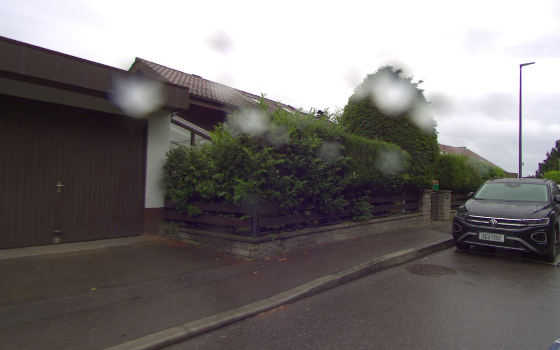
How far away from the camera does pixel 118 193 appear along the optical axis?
6549 mm

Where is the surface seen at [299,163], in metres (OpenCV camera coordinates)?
(0.37, -0.19, 6.13)

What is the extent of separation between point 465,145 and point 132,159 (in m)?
49.3

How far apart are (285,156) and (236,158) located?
0.95 m

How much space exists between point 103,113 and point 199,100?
6.17m

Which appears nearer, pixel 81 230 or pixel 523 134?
pixel 81 230

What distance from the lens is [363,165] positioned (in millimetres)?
7628

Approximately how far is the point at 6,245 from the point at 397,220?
8124 mm

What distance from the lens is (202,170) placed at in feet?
21.1

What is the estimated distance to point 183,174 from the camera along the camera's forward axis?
6.93 m

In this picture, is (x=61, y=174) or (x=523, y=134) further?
(x=523, y=134)

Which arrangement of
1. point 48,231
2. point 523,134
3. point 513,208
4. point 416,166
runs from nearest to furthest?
point 48,231, point 513,208, point 416,166, point 523,134

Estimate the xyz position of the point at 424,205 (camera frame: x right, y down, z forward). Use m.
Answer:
(4.36, 0.89, 10.04)

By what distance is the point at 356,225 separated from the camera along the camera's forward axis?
25.2 ft

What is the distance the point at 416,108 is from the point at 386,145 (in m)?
1.97

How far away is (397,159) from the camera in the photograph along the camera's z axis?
841 cm

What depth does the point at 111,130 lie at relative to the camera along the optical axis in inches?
256

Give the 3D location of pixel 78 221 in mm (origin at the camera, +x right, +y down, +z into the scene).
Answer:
(-3490, 777, 6049)

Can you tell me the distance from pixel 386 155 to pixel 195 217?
4.67m

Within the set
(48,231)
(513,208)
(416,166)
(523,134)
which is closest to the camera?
(48,231)

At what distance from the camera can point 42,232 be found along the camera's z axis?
5.67 meters

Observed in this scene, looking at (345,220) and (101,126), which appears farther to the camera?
(345,220)

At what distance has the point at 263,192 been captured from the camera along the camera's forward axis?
5.94 m
